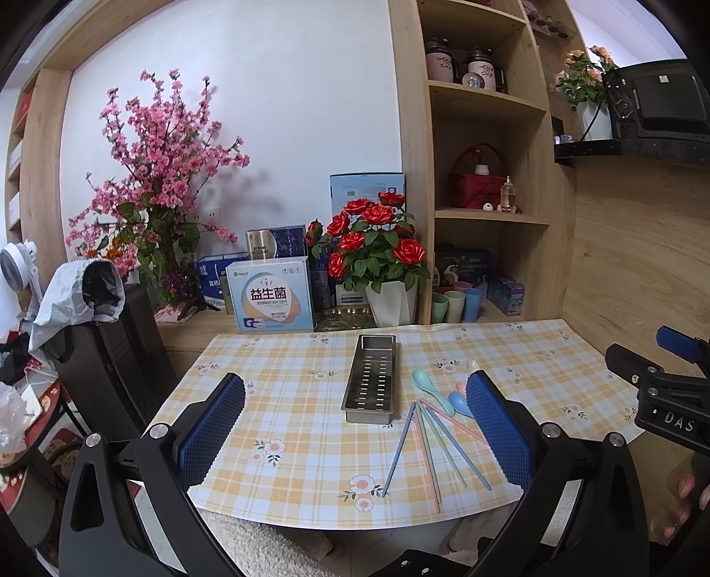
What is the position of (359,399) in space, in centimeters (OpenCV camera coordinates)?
(1.3, 21.7, 54.2)

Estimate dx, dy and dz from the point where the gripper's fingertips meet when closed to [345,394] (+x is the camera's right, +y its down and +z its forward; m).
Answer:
(-0.014, 0.157, 0.374)

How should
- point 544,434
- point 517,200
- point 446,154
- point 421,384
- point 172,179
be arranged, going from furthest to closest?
1. point 446,154
2. point 517,200
3. point 172,179
4. point 421,384
5. point 544,434

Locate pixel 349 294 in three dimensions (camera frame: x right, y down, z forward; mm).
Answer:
(-13, -5, 1055)

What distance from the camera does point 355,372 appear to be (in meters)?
0.599

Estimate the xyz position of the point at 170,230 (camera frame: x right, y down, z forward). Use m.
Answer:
(-0.749, -0.267, 0.917)

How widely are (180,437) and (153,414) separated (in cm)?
93.0

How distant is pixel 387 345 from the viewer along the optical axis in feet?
2.353

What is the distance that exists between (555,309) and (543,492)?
1.001 metres

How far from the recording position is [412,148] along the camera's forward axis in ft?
2.488

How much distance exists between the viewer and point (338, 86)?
0.853m

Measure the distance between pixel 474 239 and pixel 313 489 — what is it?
1.050m

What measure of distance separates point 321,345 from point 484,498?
1.881 ft

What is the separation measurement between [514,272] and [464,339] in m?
0.418

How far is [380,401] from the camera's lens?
53.3 centimetres

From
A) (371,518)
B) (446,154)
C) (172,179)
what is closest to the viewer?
(371,518)

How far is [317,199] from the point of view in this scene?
1.028 metres

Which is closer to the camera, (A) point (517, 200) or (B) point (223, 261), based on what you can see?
(A) point (517, 200)

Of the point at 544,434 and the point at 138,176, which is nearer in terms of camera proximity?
the point at 544,434

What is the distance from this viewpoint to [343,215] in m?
0.705

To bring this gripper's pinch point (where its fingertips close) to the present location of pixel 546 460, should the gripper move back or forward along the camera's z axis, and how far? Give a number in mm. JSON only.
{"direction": "back", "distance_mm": 79}

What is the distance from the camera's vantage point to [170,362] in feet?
2.692

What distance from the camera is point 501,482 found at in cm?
31.0

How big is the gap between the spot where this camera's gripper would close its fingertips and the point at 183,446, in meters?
0.087

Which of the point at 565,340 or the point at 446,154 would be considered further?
the point at 446,154

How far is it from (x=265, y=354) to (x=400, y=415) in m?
0.411

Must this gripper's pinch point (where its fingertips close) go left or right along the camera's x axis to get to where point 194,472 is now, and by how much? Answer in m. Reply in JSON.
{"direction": "left", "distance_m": 0.051}
